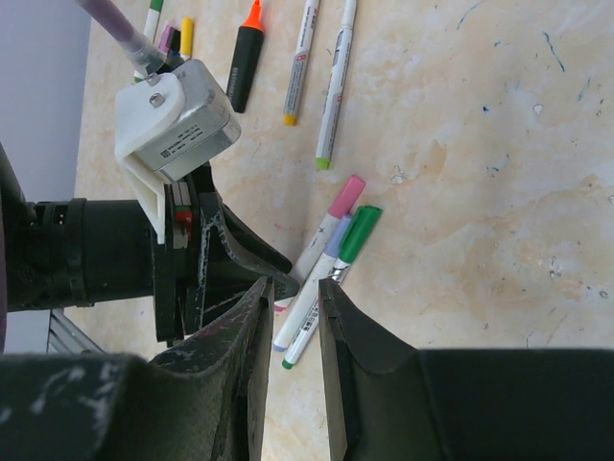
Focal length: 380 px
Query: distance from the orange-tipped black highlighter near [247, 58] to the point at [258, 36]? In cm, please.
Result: 2.1 cm
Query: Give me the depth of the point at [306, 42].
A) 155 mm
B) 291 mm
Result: B) 291 mm
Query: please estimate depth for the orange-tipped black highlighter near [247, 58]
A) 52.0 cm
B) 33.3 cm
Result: B) 33.3 cm
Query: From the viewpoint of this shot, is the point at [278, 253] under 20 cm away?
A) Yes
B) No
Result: B) No
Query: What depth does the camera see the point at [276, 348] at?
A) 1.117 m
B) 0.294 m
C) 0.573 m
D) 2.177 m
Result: B) 0.294 m
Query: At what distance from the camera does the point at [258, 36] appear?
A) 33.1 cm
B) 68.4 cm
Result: A) 33.1 cm
